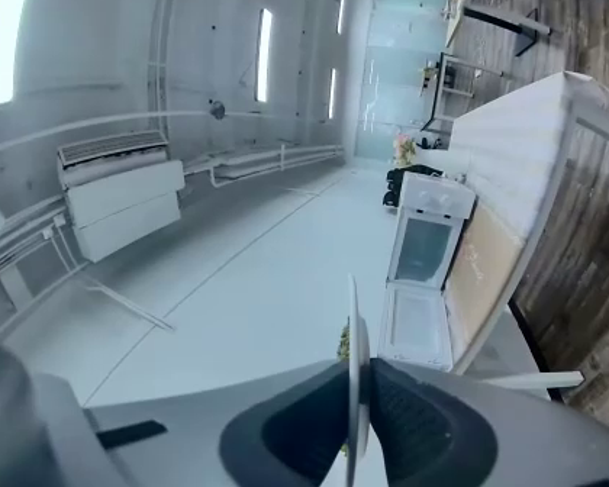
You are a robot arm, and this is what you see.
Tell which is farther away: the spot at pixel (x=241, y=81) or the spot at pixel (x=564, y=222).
spot at pixel (x=241, y=81)
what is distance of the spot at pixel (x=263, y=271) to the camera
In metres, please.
1.5
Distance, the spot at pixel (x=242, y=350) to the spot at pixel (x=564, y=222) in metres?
1.8
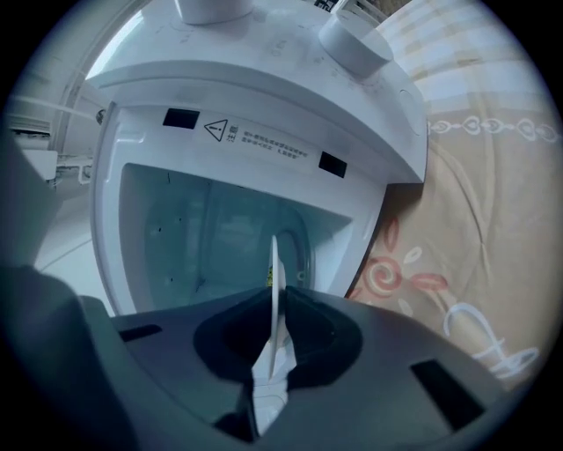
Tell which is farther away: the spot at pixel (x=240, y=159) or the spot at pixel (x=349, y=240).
spot at pixel (x=349, y=240)
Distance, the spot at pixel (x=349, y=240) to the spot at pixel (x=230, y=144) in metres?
0.1
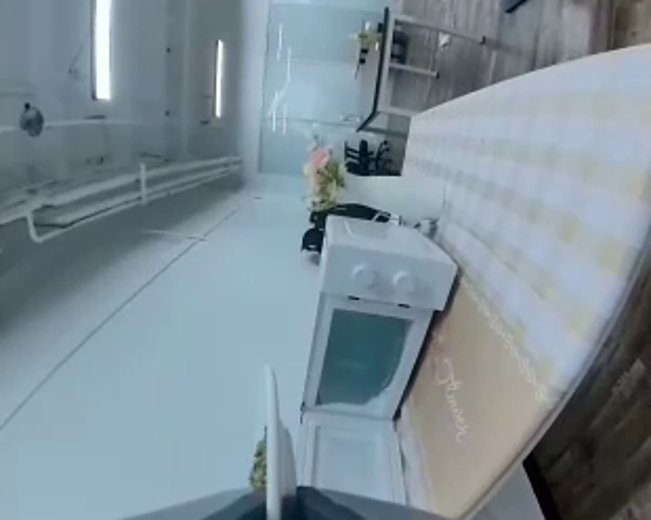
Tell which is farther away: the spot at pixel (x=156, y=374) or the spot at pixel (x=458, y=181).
spot at pixel (x=156, y=374)
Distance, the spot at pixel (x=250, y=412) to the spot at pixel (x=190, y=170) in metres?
3.6
